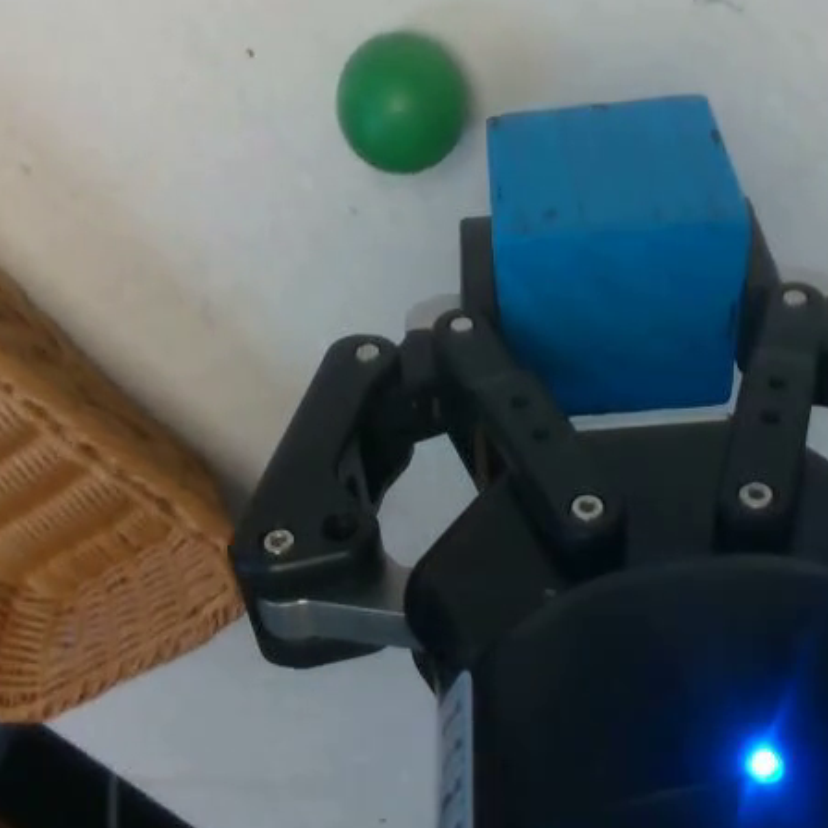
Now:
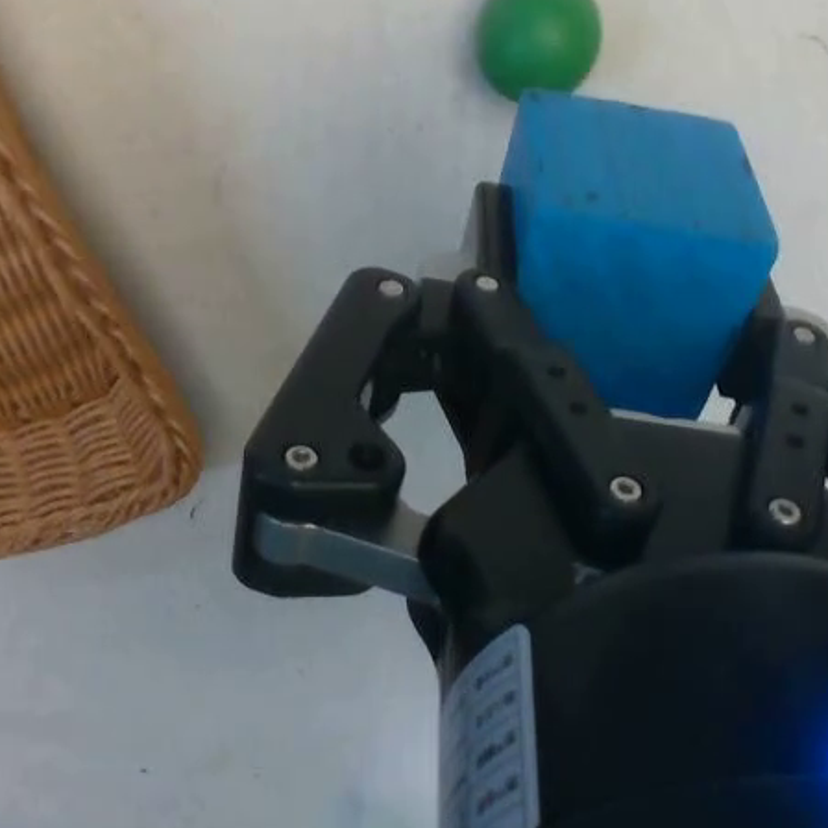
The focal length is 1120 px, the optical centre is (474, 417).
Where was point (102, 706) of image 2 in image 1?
[320, 768]
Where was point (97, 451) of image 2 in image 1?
[190, 568]
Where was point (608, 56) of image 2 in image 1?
[500, 92]
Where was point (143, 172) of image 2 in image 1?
[144, 318]
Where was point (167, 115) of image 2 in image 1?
[140, 265]
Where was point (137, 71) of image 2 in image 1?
[100, 235]
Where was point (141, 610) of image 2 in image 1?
[314, 683]
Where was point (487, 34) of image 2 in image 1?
[345, 122]
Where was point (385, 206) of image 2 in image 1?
[358, 290]
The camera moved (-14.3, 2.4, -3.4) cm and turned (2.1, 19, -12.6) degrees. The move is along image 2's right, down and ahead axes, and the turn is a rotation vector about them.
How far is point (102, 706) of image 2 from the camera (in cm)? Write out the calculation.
Match in image 1: (320, 768)
Lens distortion: small
Without the rotation = (320, 768) rotated by (-2.1, -19, 12.6) degrees = (-187, 768)
Parallax in x = -187 - 102 = -289 px
Pixels from centre = -187 - 474 = -661 px
Depth = (focal length * move right - pixels from centre * move ahead) / parallax = (1120 * (-14.3) - (-661) * (-3.4)) / (-289) = (-16016 - 2247.4) / (-289) = -18263.4 / (-289) = 63.2 cm
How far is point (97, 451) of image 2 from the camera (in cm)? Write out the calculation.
Match in image 1: (190, 568)
Lens distortion: small
Without the rotation = (190, 568) rotated by (-2.1, -19, 12.6) degrees = (-298, 516)
Parallax in x = -298 - 97 = -395 px
Pixels from centre = -298 - 474 = -772 px
Depth = (focal length * move right - pixels from centre * move ahead) / parallax = (1120 * (-14.3) - (-772) * (-3.4)) / (-395) = (-16016 - 2624.8) / (-395) = -18640.8 / (-395) = 47.2 cm
